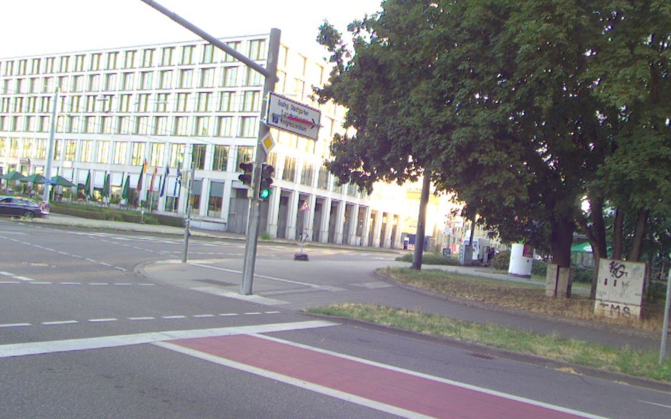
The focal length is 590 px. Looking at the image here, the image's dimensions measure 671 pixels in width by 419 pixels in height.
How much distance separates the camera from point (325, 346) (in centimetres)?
903

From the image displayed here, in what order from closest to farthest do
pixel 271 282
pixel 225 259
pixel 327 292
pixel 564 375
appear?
pixel 564 375, pixel 327 292, pixel 271 282, pixel 225 259

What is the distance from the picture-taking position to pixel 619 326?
14.4m

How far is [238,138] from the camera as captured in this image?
7117cm

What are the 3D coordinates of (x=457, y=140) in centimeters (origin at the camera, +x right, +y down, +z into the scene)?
(280, -152, 1359)

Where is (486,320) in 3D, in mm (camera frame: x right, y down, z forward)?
(3720, 2632, 14302)

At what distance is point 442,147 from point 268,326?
21.2 feet

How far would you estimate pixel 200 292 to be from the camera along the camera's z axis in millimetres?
14345

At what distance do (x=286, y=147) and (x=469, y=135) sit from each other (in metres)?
60.5

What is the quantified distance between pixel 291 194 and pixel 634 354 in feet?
214

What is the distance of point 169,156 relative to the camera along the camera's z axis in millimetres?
77612

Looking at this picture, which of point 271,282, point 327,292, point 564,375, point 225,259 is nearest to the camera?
point 564,375

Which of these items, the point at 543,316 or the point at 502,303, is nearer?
the point at 543,316

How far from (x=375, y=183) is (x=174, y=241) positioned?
54.9 ft

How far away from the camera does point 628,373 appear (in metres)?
9.25

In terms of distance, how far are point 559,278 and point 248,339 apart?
13.5 metres

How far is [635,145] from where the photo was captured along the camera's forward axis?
41.7 ft

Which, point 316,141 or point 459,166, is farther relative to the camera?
point 316,141

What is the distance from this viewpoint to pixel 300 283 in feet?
59.9

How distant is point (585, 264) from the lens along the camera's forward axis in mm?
48547

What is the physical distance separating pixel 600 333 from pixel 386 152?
8.20m

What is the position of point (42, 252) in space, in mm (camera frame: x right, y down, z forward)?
(-9058, 1293, 18439)

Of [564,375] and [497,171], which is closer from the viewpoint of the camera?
[564,375]
